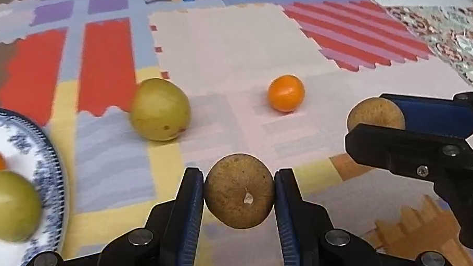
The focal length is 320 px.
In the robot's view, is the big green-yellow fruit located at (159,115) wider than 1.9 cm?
yes

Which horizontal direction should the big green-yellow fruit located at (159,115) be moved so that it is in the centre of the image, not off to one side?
right

